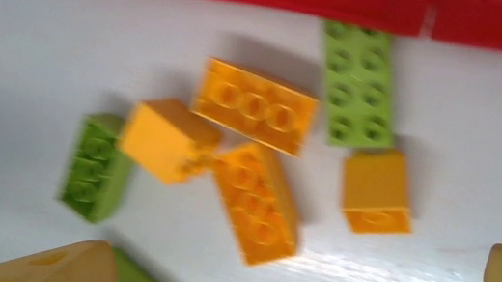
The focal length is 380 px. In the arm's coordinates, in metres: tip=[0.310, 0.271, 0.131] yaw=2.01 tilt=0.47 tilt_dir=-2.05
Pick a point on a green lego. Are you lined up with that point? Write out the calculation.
Green lego: at (359, 116)
Where the gripper would land: (356, 178)
Gap right in the picture ~ 0.001 m
Gap up in the picture ~ 0.030 m
Picture right, in the arm's axes = (cos(yaw), sin(yaw)) = (cos(2.01), sin(2.01)) = (-0.425, 0.905)
Picture up, in the arm's axes = (-sin(yaw), cos(yaw)) = (-0.905, -0.425)
Move = gap right * picture right + gap up * picture up = 0.001 * (-0.425, 0.905) + 0.030 * (-0.905, -0.425) = (-0.028, -0.012) m
Target = tip + move = (0.310, 0.271) + (-0.028, -0.012) = (0.282, 0.259) m
Distance to move = sqrt((-0.028)**2 + (-0.012)**2) = 0.030 m
Lined up (within 0.02 m)? 0.030 >= 0.02, so no
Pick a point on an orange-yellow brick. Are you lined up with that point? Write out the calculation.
Orange-yellow brick: at (376, 203)
Where the gripper would land: (356, 178)
Gap right in the picture ~ 0.010 m
Gap up in the picture ~ -0.009 m
Picture right, in the arm's axes = (cos(yaw), sin(yaw)) = (cos(2.01), sin(2.01)) = (-0.425, 0.905)
Picture up, in the arm's axes = (-sin(yaw), cos(yaw)) = (-0.905, -0.425)
Move = gap right * picture right + gap up * picture up = 0.010 * (-0.425, 0.905) + (-0.009) * (-0.905, -0.425) = (0.004, 0.013) m
Target = tip + move = (0.310, 0.271) + (0.004, 0.013) = (0.314, 0.284) m
Distance to move = sqrt(0.004**2 + 0.013**2) = 0.014 m
Lined up (within 0.02 m)? 0.014 < 0.02, so yes
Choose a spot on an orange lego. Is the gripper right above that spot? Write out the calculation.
Orange lego: at (252, 104)
Where the gripper would land: (356, 178)
Gap right in the picture ~ -0.055 m
Gap up in the picture ~ 0.034 m
Picture right, in the arm's axes = (cos(yaw), sin(yaw)) = (cos(2.01), sin(2.01)) = (-0.425, 0.905)
Picture up, in the arm's axes = (-sin(yaw), cos(yaw)) = (-0.905, -0.425)
Move = gap right * picture right + gap up * picture up = -0.055 * (-0.425, 0.905) + 0.034 * (-0.905, -0.425) = (-0.007, -0.064) m
Target = tip + move = (0.310, 0.271) + (-0.007, -0.064) = (0.303, 0.207) m
Distance to move = sqrt((-0.007)**2 + (-0.064)**2) = 0.064 m
Lined up (within 0.02 m)? 0.064 >= 0.02, so no
